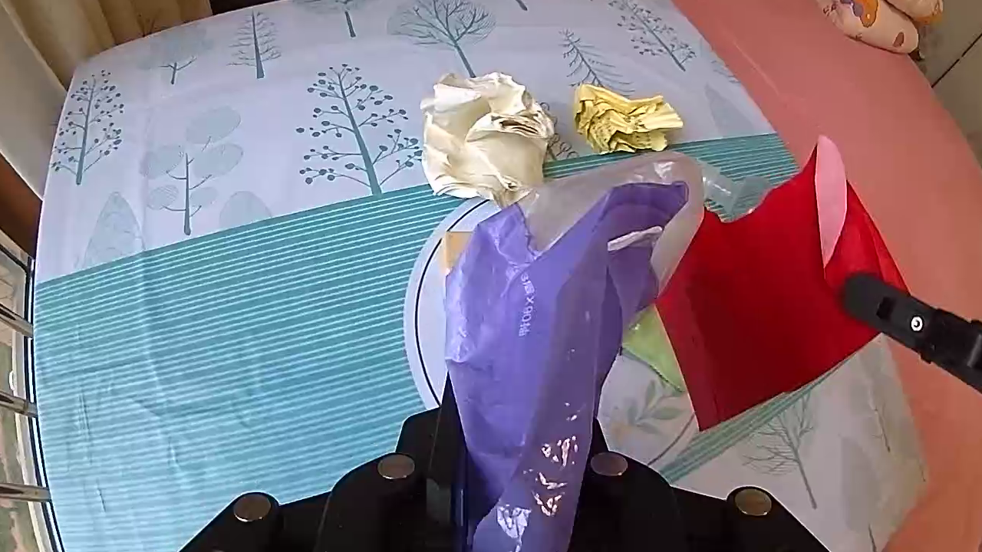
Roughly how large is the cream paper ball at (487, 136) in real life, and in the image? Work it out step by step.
True size ~ 7.3 cm
Endpoints: (487, 74), (489, 201)
Size in the image = sqrt((489 - 487)**2 + (201 - 74)**2) = 127 px
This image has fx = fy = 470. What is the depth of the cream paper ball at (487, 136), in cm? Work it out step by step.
Depth = focal length * true size / size in the image = 470 * 7.3 / 127 = 27.0 cm
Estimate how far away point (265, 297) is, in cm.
24.1
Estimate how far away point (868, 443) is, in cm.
27.3
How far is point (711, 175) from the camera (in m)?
0.32
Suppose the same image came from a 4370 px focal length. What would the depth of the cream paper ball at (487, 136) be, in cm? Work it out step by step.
Depth = focal length * true size / size in the image = 4370 * 7.3 / 127 = 251.2 cm
